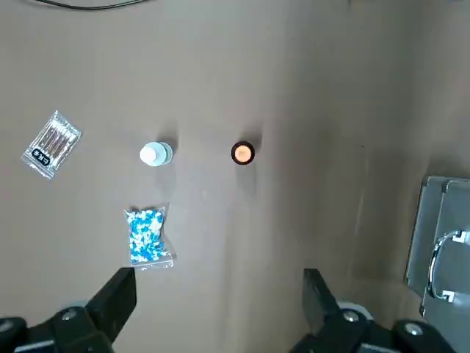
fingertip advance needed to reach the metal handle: 26.7 cm
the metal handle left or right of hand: Right
